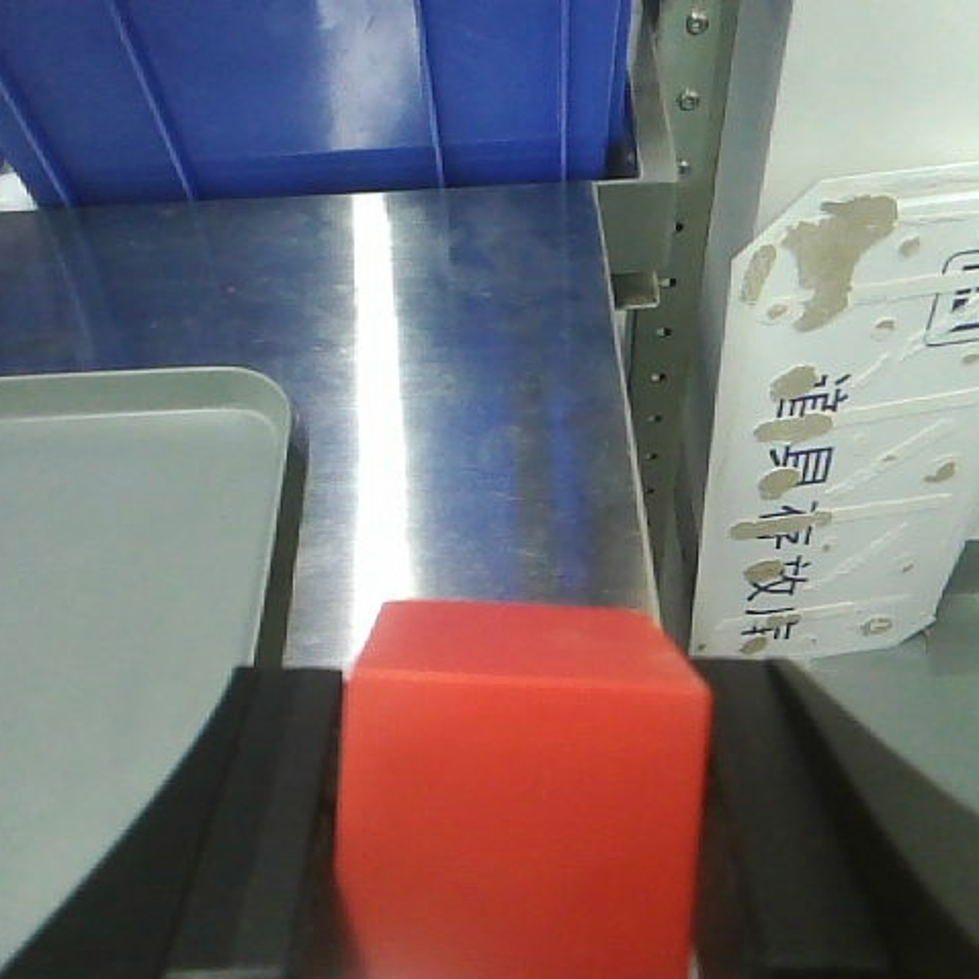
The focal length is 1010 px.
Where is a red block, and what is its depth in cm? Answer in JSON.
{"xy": [523, 787], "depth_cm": 8.4}
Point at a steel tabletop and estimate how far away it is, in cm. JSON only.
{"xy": [449, 349], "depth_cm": 44.6}
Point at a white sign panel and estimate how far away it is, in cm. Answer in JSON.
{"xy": [900, 410], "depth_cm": 95.3}
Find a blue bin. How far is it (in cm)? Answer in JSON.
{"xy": [265, 95], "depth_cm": 49.8}
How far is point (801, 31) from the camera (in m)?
0.705
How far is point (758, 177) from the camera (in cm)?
78.0
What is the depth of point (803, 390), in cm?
91.7
